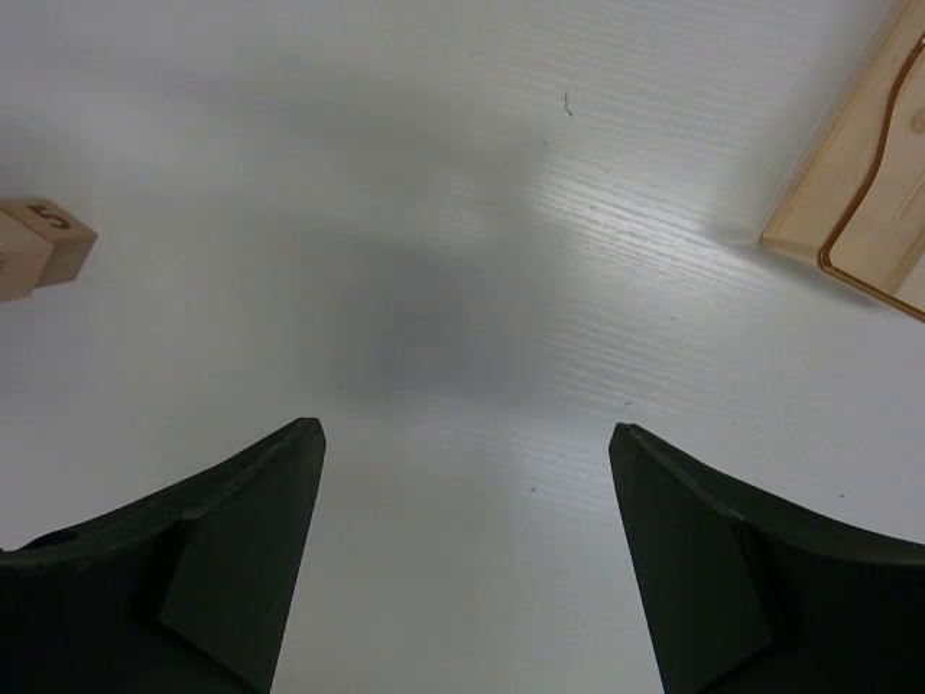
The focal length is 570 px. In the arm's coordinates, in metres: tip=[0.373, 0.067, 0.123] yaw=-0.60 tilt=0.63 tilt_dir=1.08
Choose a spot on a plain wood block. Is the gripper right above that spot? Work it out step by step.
Plain wood block: at (72, 239)
Spot straight below the gripper: (486, 334)
Offset right in the picture ≈ -0.196 m
Offset up in the picture ≈ 0.048 m
Picture right, in the arm's axes = (cos(yaw), sin(yaw)) = (cos(-0.60), sin(-0.60)) = (0.825, -0.565)
Picture up, in the arm's axes = (-sin(yaw), cos(yaw)) = (0.565, 0.825)
Move = offset right * picture right + offset up * picture up = -0.196 * (0.825, -0.565) + 0.048 * (0.565, 0.825) = (-0.135, 0.150) m
Goal = tip + move = (0.373, 0.067) + (-0.135, 0.150) = (0.238, 0.217) m
Distance to move = sqrt((-0.135)^2 + 0.150^2) = 0.202 m
Lined up (within 0.02 m)? 0.202 >= 0.02, so no
